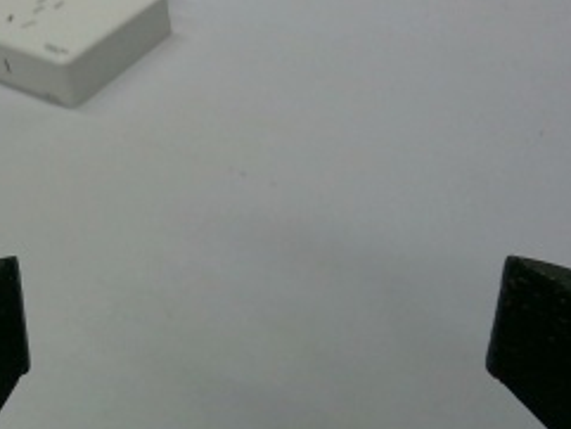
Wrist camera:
From the lens, point (x=240, y=269) is about 0.19 m away.
From the viewpoint of this photo, point (x=557, y=36) is 0.32 m away.
The z-distance from the camera to point (x=458, y=24) is 0.32 m.
The z-distance from the camera to point (x=453, y=235) is 0.20 m.
Point (x=242, y=427) and point (x=458, y=24) sit about 0.27 m from each other.
